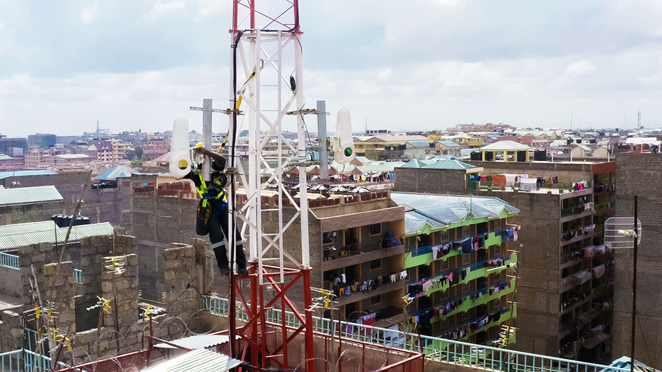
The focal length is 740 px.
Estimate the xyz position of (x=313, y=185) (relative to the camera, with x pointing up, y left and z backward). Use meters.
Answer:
(0.04, 1.19, -51.94)

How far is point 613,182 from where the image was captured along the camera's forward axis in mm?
62281

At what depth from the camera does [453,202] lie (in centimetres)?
4781

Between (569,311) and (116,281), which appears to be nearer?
(116,281)

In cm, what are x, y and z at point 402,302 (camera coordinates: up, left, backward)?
(-631, -389, -4034)

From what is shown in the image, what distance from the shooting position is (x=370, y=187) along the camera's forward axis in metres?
62.6

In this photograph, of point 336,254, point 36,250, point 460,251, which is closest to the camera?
point 36,250

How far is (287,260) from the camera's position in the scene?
36.7 metres

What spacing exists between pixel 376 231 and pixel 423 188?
19855 millimetres

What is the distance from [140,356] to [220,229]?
3.96 metres

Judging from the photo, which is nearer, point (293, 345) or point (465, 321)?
point (293, 345)

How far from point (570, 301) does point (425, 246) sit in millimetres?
16749

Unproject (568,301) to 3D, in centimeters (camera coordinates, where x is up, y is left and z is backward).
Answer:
(-831, -1716, -5375)

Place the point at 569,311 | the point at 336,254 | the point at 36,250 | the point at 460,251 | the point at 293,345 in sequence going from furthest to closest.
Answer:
the point at 569,311 > the point at 460,251 > the point at 336,254 > the point at 36,250 > the point at 293,345

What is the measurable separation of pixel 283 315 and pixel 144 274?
1638 inches

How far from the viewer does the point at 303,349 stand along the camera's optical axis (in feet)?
59.3

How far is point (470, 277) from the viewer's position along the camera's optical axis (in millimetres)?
45812

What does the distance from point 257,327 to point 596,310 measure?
4798cm

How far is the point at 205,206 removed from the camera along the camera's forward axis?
1550 centimetres

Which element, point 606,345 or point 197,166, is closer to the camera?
point 197,166

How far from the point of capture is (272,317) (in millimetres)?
19984

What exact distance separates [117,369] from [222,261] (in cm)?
370

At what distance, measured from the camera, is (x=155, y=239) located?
5334 cm
